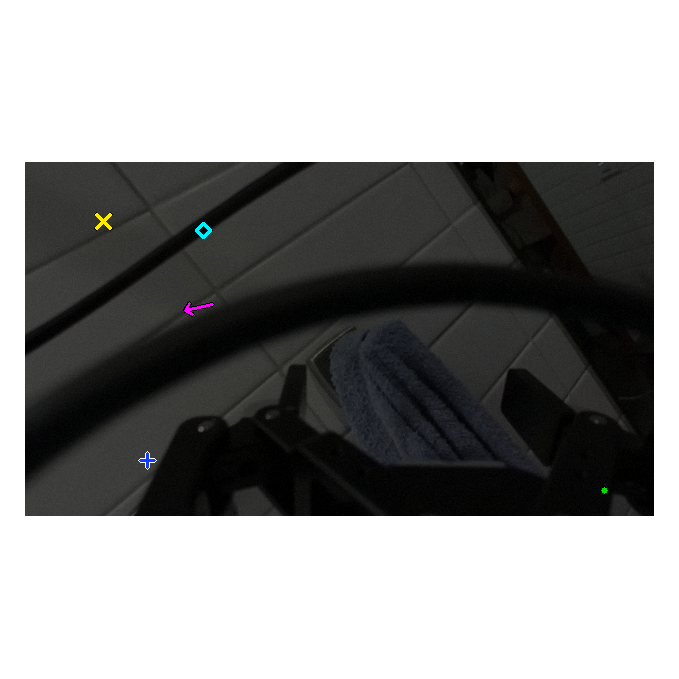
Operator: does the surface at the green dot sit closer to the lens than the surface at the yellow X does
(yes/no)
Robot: Yes.
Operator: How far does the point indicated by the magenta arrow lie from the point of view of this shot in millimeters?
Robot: The camera is separated from the point indicated by the magenta arrow by 267 mm.
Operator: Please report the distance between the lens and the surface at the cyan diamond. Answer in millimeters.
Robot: Judging by eye, the surface at the cyan diamond is 279 mm from the camera.
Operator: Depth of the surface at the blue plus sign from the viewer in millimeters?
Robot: The camera sees the surface at the blue plus sign at a depth of 243 mm.
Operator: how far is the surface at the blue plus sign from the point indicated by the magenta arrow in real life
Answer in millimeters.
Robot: The distance from the point indicated by the magenta arrow to the surface at the blue plus sign is 107 mm.
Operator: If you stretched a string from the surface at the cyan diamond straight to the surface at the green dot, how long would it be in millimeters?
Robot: In the real scene, the surface at the cyan diamond and the surface at the green dot are separated by 283 mm, point to point.
